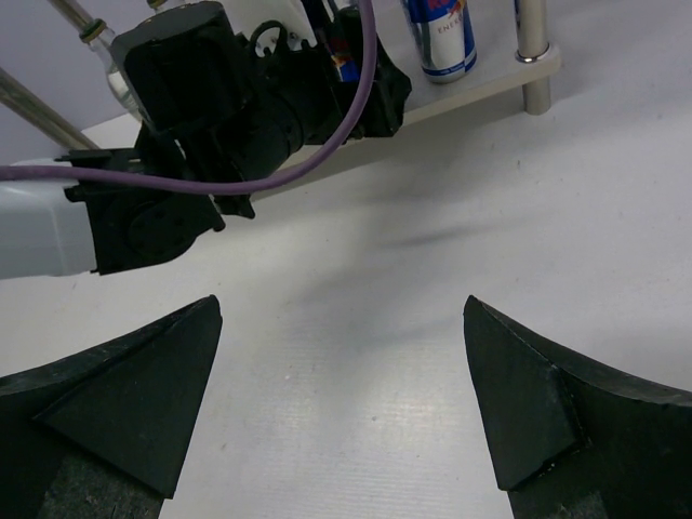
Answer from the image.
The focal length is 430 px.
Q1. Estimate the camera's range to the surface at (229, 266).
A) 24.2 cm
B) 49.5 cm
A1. B

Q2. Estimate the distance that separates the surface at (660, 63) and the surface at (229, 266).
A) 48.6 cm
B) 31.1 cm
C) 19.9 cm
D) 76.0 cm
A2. A

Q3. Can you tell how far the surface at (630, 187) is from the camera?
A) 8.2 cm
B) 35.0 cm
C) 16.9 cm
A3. B

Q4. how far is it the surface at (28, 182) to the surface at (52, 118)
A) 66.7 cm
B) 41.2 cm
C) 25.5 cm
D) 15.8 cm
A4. C

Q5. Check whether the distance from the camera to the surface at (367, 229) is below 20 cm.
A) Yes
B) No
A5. B

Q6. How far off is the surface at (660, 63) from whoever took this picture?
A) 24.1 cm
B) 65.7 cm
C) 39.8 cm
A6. C

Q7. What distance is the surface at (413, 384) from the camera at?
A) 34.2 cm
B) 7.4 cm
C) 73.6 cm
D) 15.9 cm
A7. A

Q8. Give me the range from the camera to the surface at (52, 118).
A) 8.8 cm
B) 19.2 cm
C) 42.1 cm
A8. C

